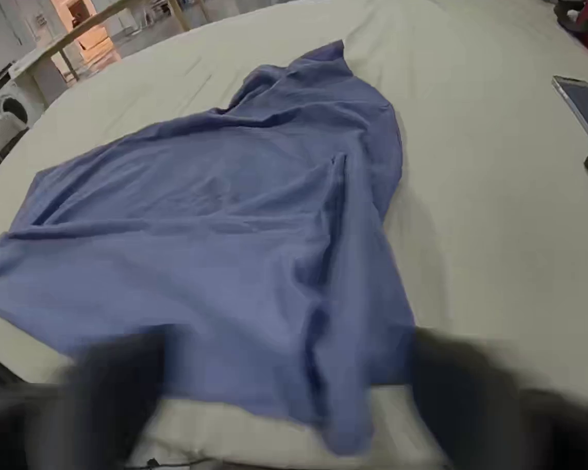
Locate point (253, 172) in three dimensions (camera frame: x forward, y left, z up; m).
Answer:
(0.270, 0.039, 0.059)

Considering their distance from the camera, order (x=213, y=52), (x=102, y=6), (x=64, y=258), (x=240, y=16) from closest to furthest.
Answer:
(x=64, y=258) < (x=213, y=52) < (x=240, y=16) < (x=102, y=6)

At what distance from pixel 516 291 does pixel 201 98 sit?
47.2cm

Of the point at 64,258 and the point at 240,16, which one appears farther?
the point at 240,16

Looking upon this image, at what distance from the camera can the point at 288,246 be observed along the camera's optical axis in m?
0.181

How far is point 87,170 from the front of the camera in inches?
14.15

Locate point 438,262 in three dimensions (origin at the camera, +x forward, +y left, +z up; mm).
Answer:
(187, -99, -21)

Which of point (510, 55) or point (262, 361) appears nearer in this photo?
point (262, 361)

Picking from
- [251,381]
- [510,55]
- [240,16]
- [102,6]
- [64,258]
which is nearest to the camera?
[251,381]

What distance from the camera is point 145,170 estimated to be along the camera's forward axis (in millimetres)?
322

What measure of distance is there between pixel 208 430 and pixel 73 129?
0.758 m

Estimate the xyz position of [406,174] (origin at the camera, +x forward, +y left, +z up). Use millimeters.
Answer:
(235, -97, 50)

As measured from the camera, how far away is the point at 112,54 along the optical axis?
427.5 centimetres

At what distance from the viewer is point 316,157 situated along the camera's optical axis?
260 mm

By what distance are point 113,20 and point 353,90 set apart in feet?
25.100

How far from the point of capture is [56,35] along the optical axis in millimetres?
4385

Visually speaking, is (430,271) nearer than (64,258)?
Yes

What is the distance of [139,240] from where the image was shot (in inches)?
9.79

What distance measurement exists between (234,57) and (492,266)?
1.875ft

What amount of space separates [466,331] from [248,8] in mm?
4378

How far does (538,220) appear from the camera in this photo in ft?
0.584

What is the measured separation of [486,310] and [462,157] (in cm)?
14.1

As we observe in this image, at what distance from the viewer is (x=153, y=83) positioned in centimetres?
56.4
